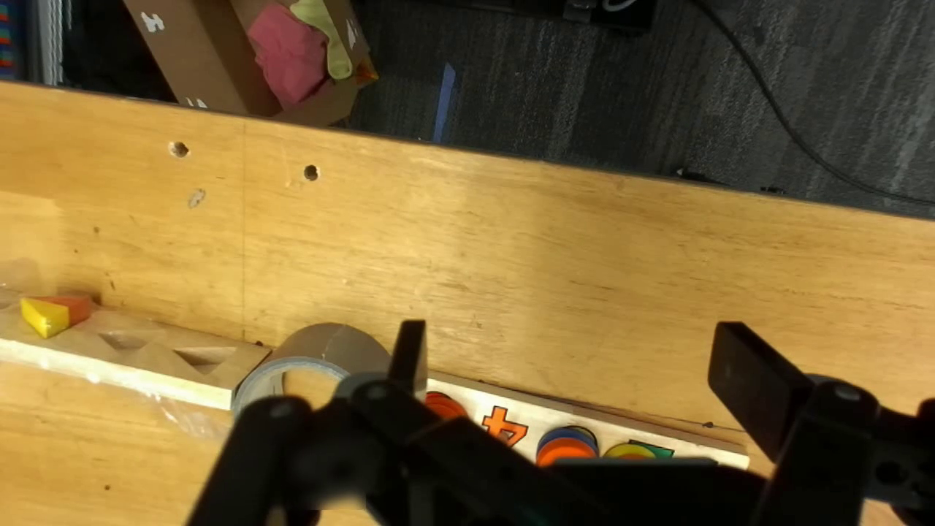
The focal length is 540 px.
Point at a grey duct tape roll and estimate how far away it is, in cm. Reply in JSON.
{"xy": [332, 349], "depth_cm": 30.8}
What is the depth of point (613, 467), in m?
0.095
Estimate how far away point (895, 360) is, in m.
0.308
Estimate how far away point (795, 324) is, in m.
0.308
